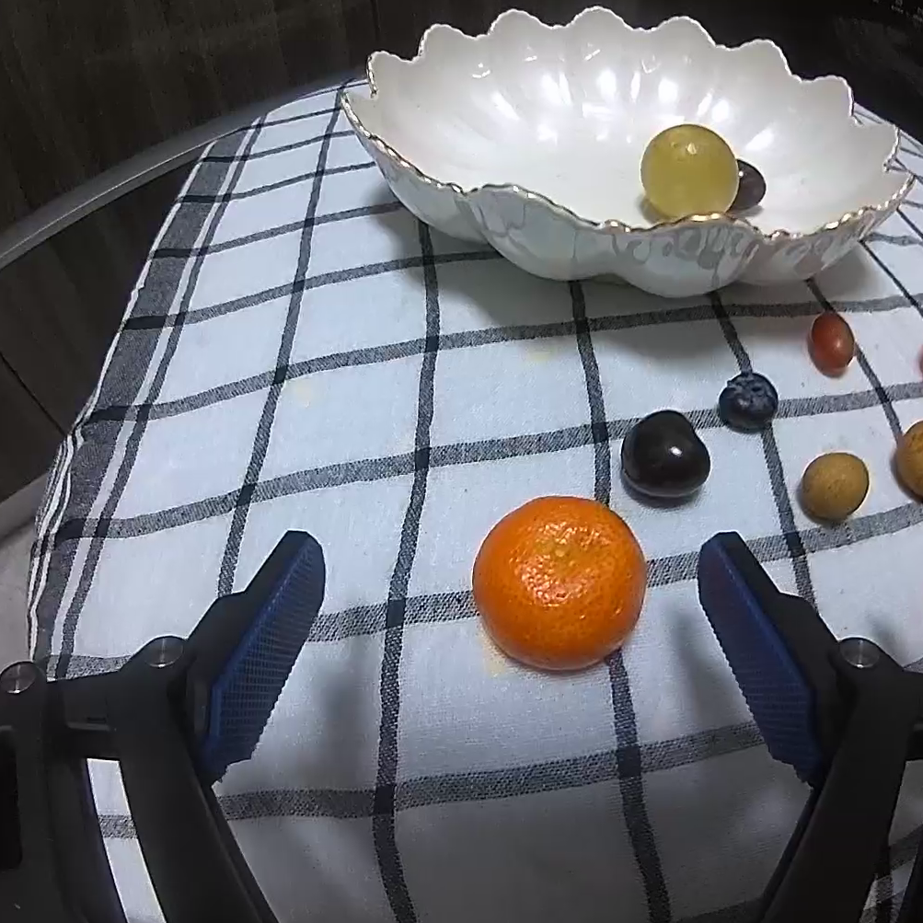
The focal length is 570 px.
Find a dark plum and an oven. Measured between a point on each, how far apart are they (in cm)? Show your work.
Dark plum: pixel (665, 455), depth: about 16.1 cm
Oven: pixel (868, 30), depth: about 43.7 cm
Gap across the image: about 54.8 cm
Depth gap = 43.7 - 16.1 = 27.6 cm
Total distance = sqrt(gap across the image^2 + depth gap^2) = sqrt(54.8^2 + 27.6^2) = 61.4 cm
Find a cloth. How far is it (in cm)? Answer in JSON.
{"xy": [334, 362], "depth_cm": 21.3}
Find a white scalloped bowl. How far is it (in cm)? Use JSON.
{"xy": [518, 132], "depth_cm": 32.4}
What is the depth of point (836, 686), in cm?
6.3
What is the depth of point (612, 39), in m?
0.335
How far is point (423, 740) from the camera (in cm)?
12.5
